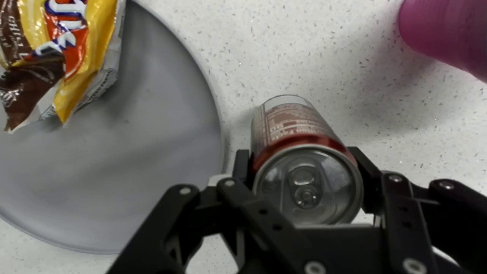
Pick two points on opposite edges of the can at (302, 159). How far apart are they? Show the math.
Physical size ≈ 5.1 cm
Opposite edges: (251, 162), (353, 158)
Size in the image = √((353 − 251)² + (162 − 158)²) = 102 px
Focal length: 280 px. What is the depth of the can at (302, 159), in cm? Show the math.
Depth = focal length × physical size ÷ size in the image = 280 × 5.1 ÷ 102 = 14.0 cm
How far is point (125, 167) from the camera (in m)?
0.273
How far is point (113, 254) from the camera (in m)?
0.318
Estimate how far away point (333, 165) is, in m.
0.138
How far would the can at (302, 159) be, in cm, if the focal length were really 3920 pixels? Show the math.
Depth = focal length × physical size ÷ size in the image = 3920 × 5.1 ÷ 102 = 196.0 cm
